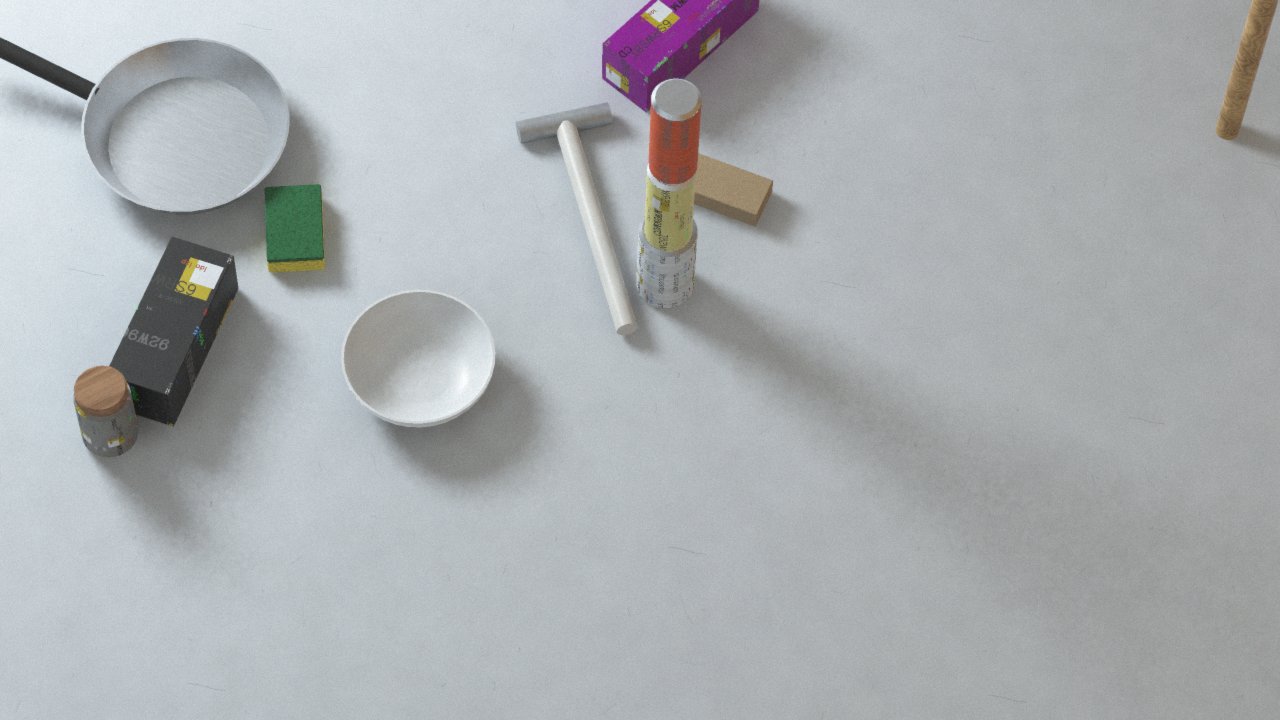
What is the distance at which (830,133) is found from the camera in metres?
4.270

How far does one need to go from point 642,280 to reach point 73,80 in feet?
2.326

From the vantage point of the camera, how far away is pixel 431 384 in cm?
408.8

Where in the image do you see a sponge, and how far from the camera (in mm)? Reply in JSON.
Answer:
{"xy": [294, 228], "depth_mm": 4157}

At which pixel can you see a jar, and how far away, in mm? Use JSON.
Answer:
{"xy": [105, 411], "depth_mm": 3947}

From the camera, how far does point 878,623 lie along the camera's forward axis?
395.7 centimetres

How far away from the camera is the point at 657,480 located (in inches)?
158.99

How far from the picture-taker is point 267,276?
4.158 metres

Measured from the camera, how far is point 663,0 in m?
4.268

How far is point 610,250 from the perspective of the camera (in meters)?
4.157

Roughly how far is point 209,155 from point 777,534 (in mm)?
812

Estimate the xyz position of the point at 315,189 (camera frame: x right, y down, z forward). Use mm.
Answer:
(-373, -196, 4183)

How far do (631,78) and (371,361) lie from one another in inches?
18.34

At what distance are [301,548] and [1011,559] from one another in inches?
30.66

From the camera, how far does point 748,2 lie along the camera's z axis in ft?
14.146

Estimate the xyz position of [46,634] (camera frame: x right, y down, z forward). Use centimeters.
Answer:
(-64.1, 29.6, 393.0)
